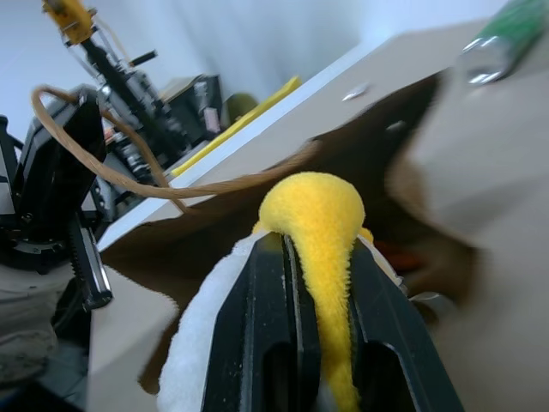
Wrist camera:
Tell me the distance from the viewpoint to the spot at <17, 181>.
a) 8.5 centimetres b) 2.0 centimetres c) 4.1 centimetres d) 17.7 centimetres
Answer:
d) 17.7 centimetres
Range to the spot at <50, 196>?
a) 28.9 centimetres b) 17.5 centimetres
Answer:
b) 17.5 centimetres
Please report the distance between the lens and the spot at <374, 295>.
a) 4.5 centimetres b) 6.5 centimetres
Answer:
b) 6.5 centimetres
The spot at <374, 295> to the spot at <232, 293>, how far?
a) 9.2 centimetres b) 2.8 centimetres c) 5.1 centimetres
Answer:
b) 2.8 centimetres
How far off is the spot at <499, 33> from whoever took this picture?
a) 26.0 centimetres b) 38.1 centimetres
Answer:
b) 38.1 centimetres
